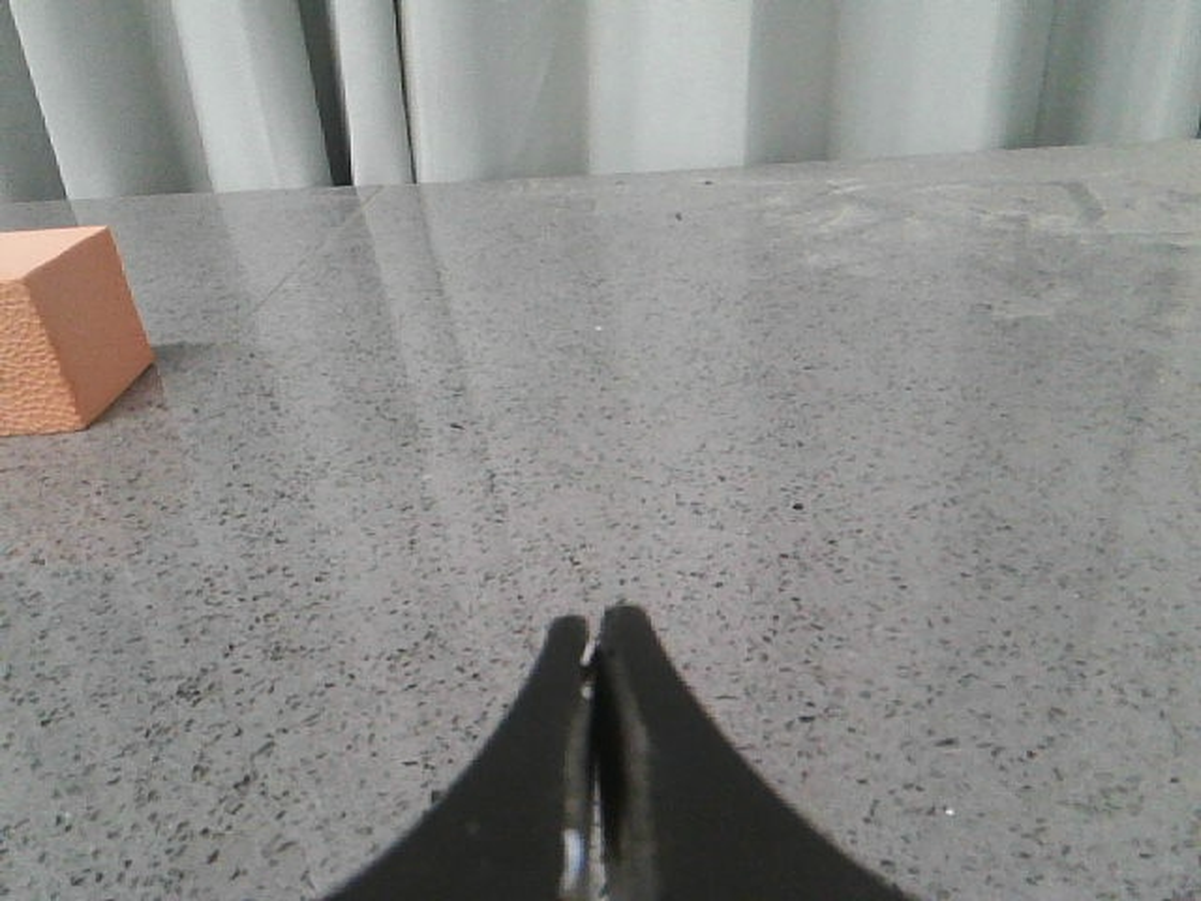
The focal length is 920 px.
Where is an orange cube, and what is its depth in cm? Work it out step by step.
Location: (64, 325)
Opposite edges: (76, 228), (76, 430)
Size in the image = 430 - 228 = 202 px
True size ≈ 7.9 cm
Distance from the camera = focal length * true size / size in the image = 920 * 7.9 / 202 = 36.0 cm
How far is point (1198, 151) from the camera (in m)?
0.59
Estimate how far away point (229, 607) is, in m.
0.25
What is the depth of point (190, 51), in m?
0.63
